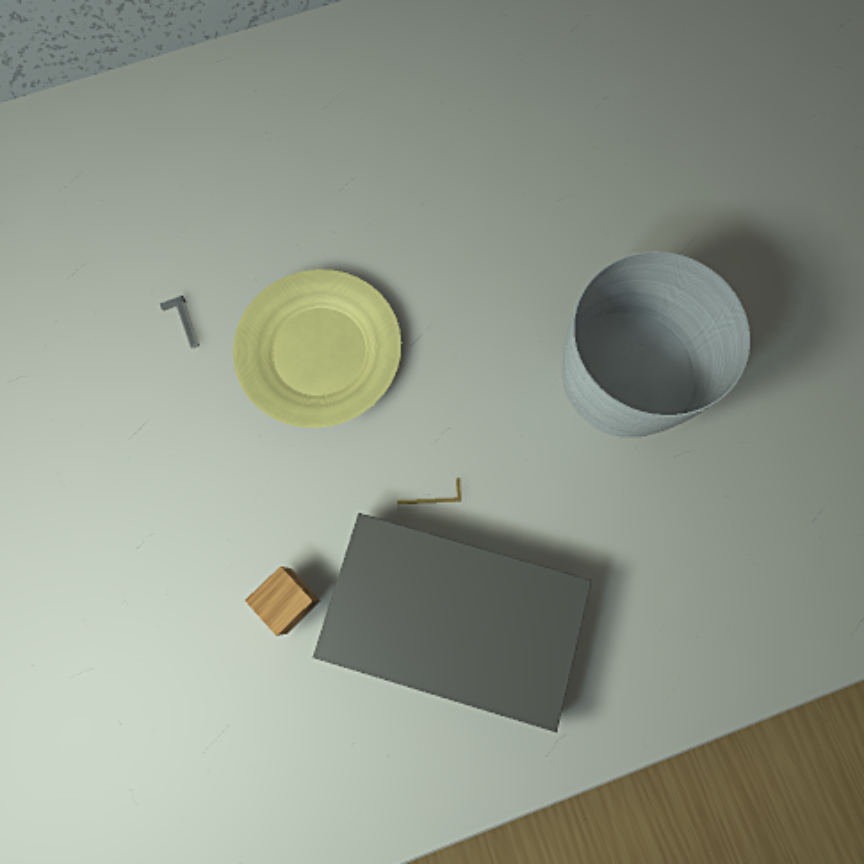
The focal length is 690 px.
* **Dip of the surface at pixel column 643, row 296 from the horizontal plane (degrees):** 84
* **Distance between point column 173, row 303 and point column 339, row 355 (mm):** 161
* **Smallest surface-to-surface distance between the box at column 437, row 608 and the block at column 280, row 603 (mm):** 14
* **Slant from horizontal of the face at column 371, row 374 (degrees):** 22
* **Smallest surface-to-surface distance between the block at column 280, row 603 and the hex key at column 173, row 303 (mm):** 219
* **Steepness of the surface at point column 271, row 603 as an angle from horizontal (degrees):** 0
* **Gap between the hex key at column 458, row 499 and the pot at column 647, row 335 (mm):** 117
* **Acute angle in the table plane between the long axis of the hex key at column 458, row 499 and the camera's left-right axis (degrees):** 2
